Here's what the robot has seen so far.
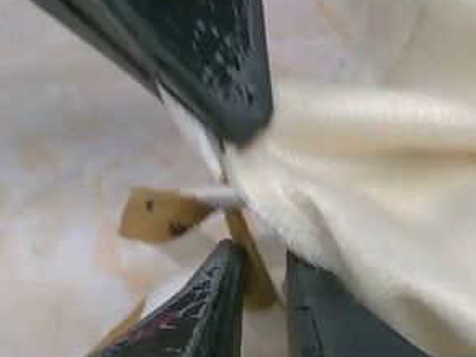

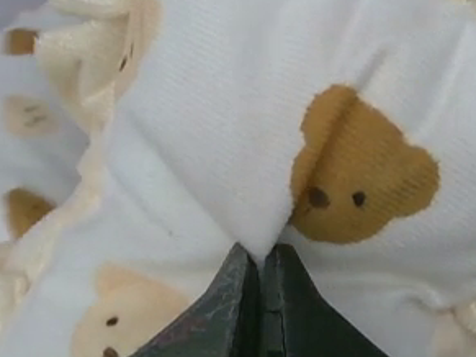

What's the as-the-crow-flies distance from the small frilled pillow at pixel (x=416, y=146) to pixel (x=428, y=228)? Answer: 18 millimetres
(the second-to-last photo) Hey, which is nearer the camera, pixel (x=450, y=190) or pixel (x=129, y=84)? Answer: pixel (x=450, y=190)
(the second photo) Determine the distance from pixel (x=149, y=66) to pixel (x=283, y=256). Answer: 55 millimetres
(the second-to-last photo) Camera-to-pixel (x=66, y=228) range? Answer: 265 millimetres
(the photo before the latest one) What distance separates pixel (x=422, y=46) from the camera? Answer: 133 millimetres
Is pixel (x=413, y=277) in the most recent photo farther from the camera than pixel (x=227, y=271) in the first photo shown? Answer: yes
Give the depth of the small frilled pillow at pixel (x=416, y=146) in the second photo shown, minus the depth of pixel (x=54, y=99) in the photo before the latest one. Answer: -187 millimetres
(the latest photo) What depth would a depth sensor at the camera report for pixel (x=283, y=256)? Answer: 131 millimetres
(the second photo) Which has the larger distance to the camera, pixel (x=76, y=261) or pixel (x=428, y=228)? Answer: pixel (x=76, y=261)
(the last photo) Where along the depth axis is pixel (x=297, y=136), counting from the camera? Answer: 135 millimetres
